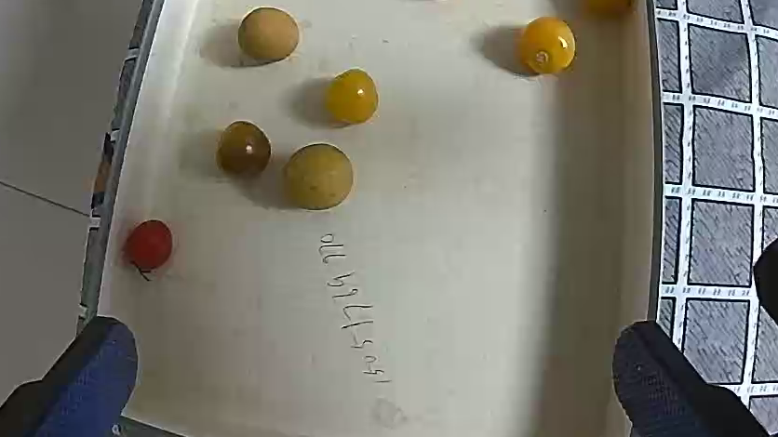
To be centred horizontally in the shot, must the tan fruit at pixel (266, 34) move to the right or to the left? Right.
Does the tan fruit at pixel (266, 34) have a width larger than 1 cm? (yes/no) Yes.
